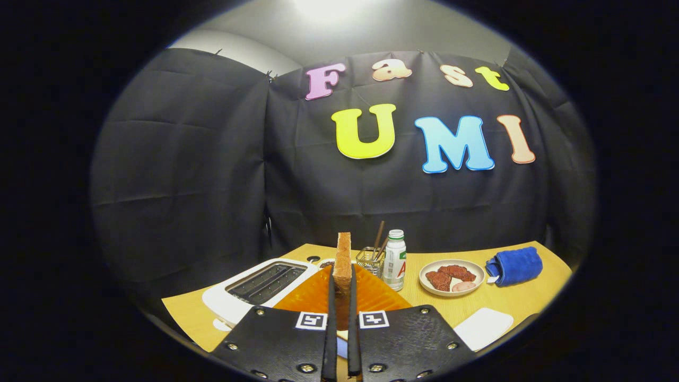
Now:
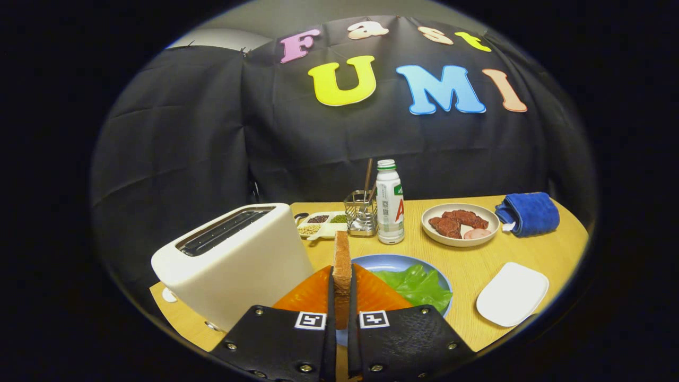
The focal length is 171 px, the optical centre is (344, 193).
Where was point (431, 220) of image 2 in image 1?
[427, 274]
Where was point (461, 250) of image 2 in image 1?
[447, 299]
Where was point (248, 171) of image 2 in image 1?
[264, 206]
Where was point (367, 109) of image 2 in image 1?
[384, 164]
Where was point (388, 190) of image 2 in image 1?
[394, 255]
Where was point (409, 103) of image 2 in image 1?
[423, 160]
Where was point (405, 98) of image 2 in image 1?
[420, 155]
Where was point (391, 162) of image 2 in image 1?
[400, 233]
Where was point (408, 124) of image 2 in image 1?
[419, 182]
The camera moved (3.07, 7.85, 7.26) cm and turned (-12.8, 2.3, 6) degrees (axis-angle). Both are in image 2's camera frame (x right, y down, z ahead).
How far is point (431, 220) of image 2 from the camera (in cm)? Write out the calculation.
Match in image 1: (427, 274)
Lens distortion: too large to triangulate
Estimated depth ≈ 39.6 cm
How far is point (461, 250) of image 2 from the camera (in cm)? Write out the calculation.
Match in image 1: (447, 299)
Lens distortion: too large to triangulate
Estimated depth ≈ 27.4 cm
